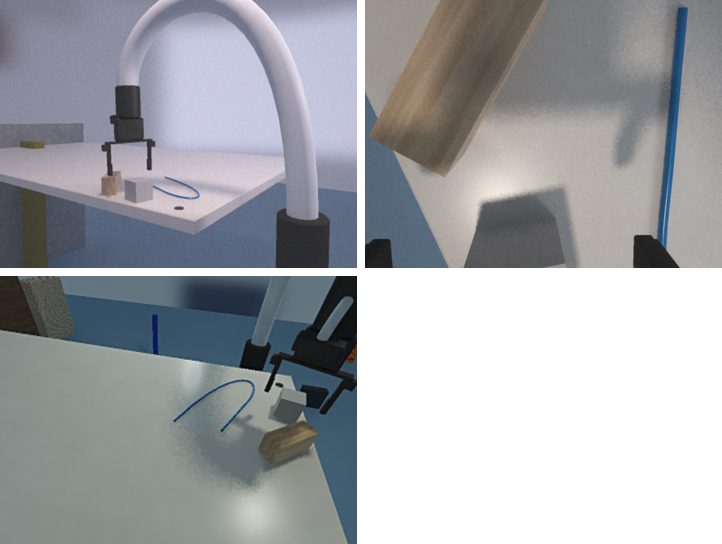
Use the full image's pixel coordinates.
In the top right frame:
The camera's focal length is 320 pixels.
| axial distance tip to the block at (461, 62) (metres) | 0.014 |
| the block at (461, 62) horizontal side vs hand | left |
